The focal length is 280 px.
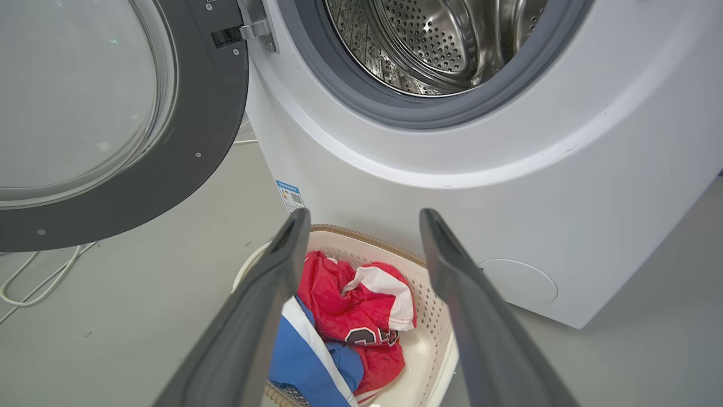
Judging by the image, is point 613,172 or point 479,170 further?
point 479,170

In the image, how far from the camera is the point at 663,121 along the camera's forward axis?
0.218 m

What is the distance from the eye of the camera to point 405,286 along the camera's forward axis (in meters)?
0.434

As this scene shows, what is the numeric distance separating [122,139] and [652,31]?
536mm

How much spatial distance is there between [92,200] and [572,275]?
2.062 feet

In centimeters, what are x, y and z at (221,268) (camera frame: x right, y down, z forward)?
(-32.4, 15.9, 64.9)

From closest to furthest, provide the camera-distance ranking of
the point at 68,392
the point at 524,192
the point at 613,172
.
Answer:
the point at 613,172 < the point at 524,192 < the point at 68,392

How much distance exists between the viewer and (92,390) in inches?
18.61

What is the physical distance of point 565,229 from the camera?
32.8 centimetres

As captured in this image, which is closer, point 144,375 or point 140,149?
point 140,149

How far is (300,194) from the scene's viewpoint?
1.966 ft

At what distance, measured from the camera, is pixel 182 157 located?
1.243ft

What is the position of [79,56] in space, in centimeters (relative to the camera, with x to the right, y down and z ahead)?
(-28.6, -14.8, 27.0)

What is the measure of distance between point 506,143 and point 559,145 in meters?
0.052

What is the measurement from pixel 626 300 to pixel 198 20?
0.792m

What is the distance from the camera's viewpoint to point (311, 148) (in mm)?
479

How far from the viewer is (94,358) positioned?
518 millimetres
